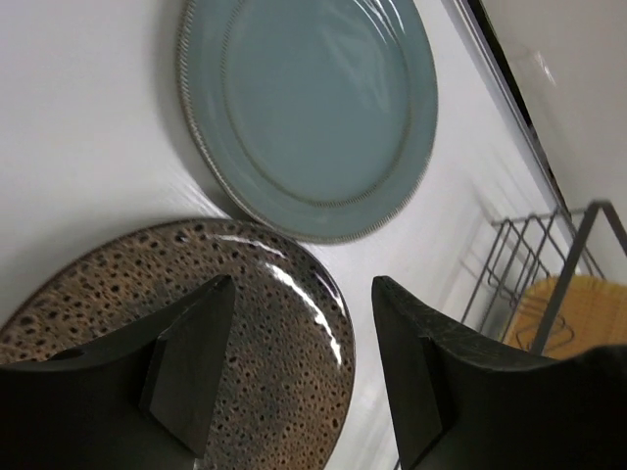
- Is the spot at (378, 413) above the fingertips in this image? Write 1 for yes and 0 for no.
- 0
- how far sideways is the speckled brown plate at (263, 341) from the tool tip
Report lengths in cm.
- Left by 3.3 cm
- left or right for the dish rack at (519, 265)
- Right
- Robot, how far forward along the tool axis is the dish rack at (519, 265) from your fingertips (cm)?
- 19.6 cm
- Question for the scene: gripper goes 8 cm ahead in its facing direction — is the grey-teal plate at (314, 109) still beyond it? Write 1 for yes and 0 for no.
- 1
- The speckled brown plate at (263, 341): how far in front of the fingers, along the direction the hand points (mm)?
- 37 mm
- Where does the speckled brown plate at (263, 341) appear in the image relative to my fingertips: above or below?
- Below
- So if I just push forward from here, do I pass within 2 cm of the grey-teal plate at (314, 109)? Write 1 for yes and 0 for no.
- 0
